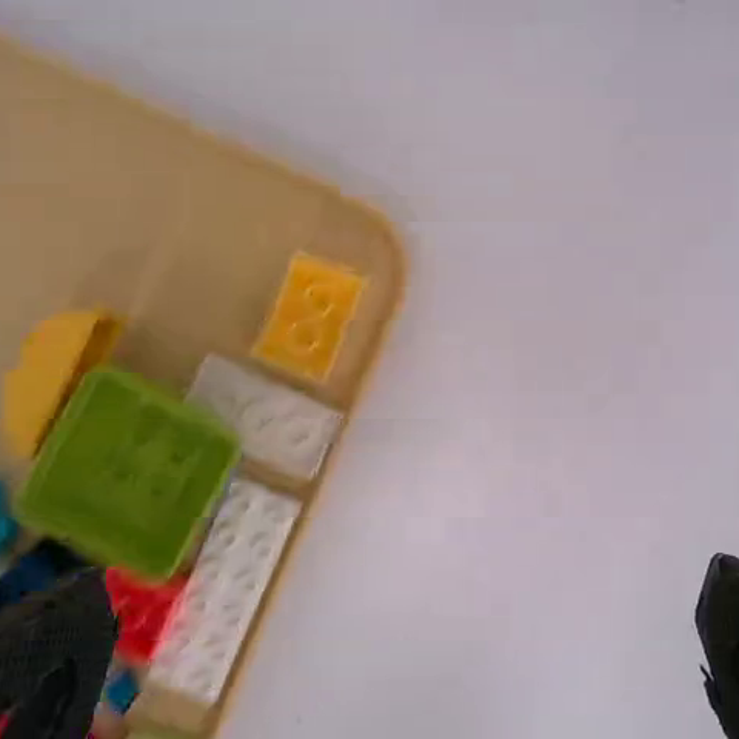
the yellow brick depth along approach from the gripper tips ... 7 inches
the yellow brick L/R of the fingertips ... left
